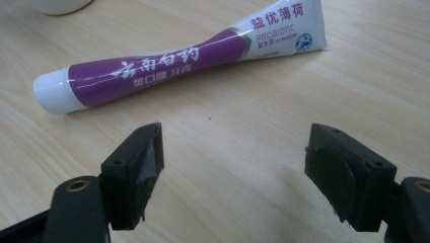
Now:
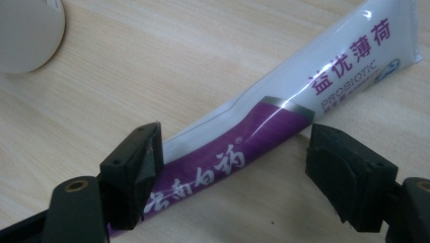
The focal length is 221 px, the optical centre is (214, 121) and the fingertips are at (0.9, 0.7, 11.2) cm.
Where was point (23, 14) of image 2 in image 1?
out of view
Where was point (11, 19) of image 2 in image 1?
out of view
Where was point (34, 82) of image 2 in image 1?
[55, 22]
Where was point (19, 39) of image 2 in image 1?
out of view
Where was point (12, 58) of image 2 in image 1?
out of view
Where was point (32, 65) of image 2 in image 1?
[60, 8]
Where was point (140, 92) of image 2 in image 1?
[135, 35]
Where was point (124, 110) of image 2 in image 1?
[118, 44]
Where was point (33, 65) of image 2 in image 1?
[61, 8]
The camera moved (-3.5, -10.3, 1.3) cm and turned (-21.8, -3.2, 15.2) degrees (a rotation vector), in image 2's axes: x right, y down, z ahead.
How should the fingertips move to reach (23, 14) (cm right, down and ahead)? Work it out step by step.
In image 1: out of view, so can't triangulate
Estimated depth ≈ 13.8 cm
Right of the camera = (x − centre x) × depth / focal length = (23 − 214) × 13.8 / 221 = -11.9 cm
Down from the camera = (y − centre y) × depth / focal length = (14 − 121) × 13.8 / 221 = -6.7 cm
From the fingertips = (right, down, depth) − fingertips = (-11.9, -6.7, 13.8) − (0.9, 0.7, 11.2) = (-12.8, -7.4, 2.6) cm
If I closed now, would that point be between the fingertips? no
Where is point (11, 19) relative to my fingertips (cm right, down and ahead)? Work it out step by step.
In image 1: out of view, so can't triangulate
Estimated depth ≈ 13.2 cm
Right of the camera = (x − centre x) × depth / focal length = (11 − 214) × 13.2 / 221 = -12.1 cm
Down from the camera = (y − centre y) × depth / focal length = (19 − 121) × 13.2 / 221 = -6.1 cm
From the fingertips = (right, down, depth) − fingertips = (-12.1, -6.1, 13.2) − (0.9, 0.7, 11.2) = (-13.0, -6.8, 2.0) cm
If I closed now, would that point be between the fingertips? no
